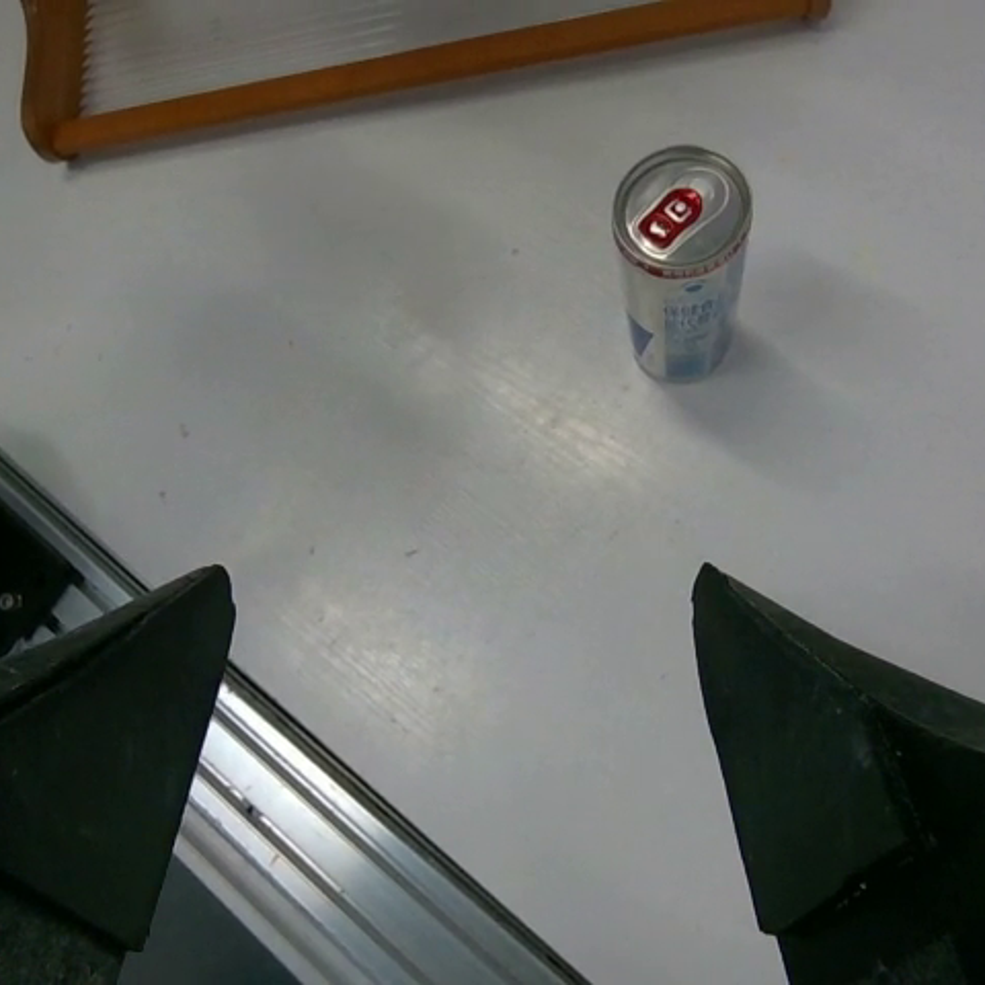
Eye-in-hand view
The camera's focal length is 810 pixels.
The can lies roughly twenty-one centimetres from the fingertips.
